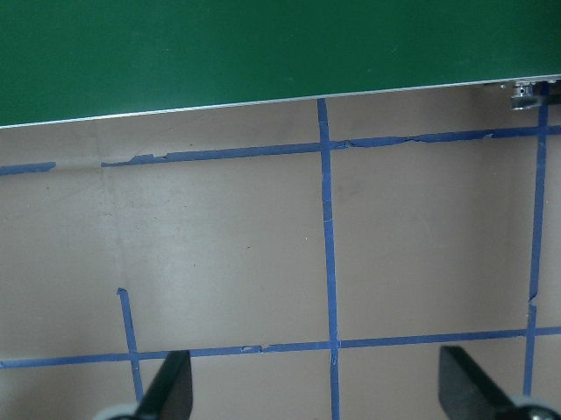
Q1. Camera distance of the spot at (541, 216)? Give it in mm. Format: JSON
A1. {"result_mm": 461}

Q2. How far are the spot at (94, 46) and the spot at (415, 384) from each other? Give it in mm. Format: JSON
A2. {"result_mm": 512}

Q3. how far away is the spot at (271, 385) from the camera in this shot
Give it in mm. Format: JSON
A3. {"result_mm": 506}

